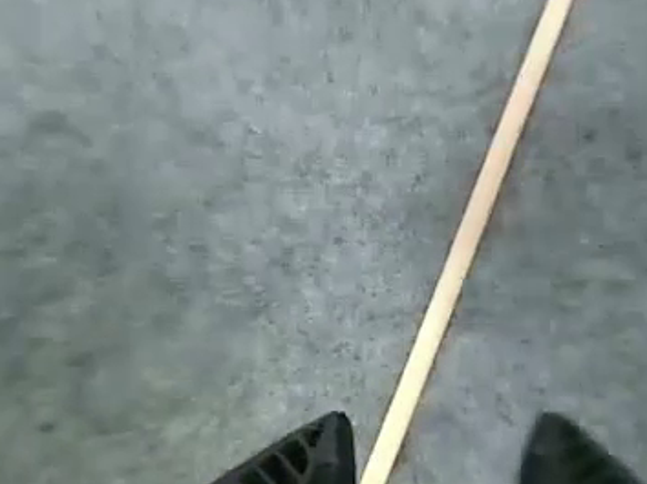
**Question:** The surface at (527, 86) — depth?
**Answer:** I'd estimate 21.0 cm.

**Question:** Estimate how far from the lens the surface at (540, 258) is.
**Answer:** Looks like 19.9 cm.

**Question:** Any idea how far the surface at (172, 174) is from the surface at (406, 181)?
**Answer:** About 6.2 cm.

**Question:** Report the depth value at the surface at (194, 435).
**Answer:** About 20.6 cm from the camera.

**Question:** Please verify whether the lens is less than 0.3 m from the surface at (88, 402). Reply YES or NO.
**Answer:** YES.

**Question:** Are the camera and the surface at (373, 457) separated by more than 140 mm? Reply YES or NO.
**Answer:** YES.

